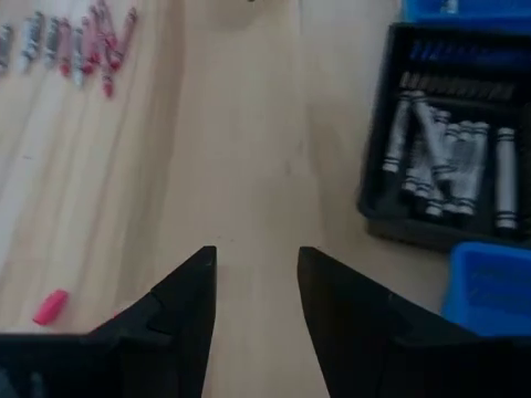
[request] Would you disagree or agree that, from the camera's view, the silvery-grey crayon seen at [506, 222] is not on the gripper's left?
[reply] Agree.
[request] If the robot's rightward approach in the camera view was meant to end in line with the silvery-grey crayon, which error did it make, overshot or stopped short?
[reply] Stopped short.
